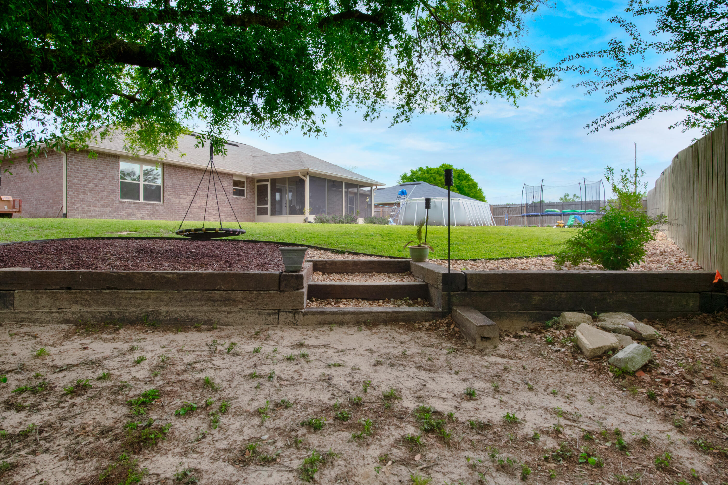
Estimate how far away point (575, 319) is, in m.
3.86
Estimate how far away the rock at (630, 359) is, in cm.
289.0
